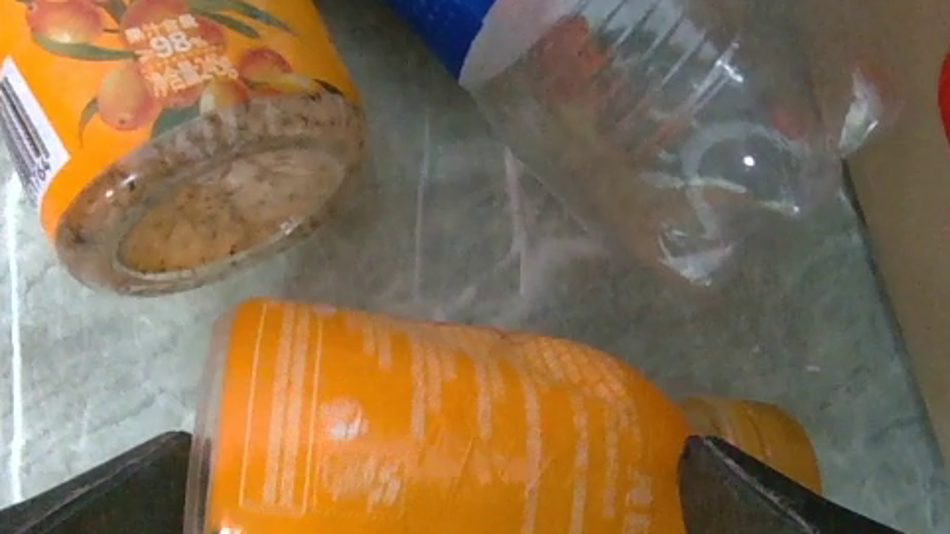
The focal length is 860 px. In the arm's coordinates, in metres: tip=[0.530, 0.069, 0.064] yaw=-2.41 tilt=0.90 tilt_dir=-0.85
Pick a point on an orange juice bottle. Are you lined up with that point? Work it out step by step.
Orange juice bottle: at (430, 499)
Going straight down, the gripper lands at: (439, 454)
Gap right in the picture ≈ 0.000 m
Gap up in the picture ≈ -0.005 m
Picture right, in the arm's axes = (cos(yaw), sin(yaw)) = (cos(-2.41), sin(-2.41)) = (-0.744, -0.668)
Picture up, in the arm's axes = (-sin(yaw), cos(yaw)) = (0.668, -0.744)
Move = gap right × picture right + gap up × picture up = 0.000 × (-0.744, -0.668) + (-0.005) × (0.668, -0.744) = (-0.003, 0.004) m
New position = tip + move = (0.530, 0.069) + (-0.003, 0.004) = (0.527, 0.073) m
Distance to move = √((-0.003)² + 0.004²) = 0.005 m
Lined up (within 0.02 m)? 0.005 < 0.02, so yes
